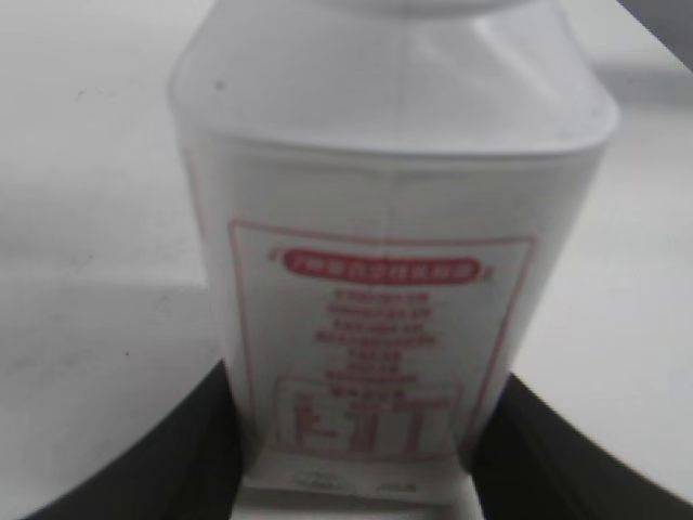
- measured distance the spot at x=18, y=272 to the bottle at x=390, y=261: 11.4 cm
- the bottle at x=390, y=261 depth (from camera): 7.2 cm
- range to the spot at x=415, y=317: 7.6 cm
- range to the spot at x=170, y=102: 19.5 cm
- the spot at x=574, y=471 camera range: 7.6 cm
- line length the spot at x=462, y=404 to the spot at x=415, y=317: 2.3 cm
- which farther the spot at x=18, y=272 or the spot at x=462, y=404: the spot at x=18, y=272
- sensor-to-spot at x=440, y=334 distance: 7.8 cm
